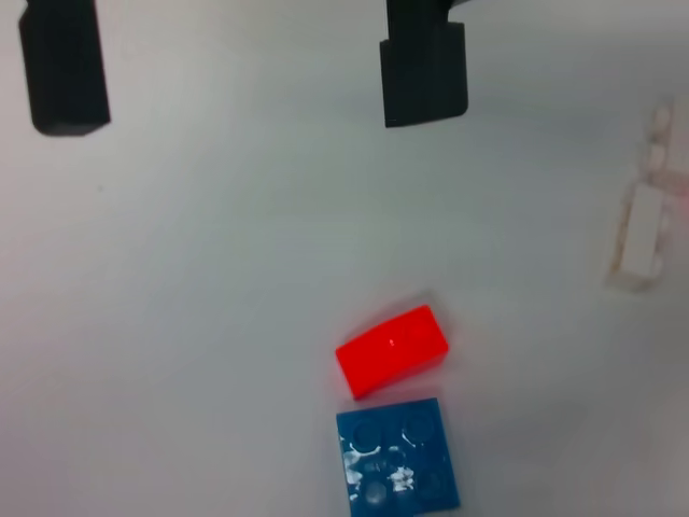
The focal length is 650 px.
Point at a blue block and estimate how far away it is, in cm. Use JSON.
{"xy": [398, 453], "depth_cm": 18.7}
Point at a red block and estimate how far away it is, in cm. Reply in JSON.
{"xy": [393, 349], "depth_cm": 19.2}
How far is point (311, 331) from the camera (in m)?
0.208
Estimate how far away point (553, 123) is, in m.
0.233
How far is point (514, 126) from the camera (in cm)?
23.3
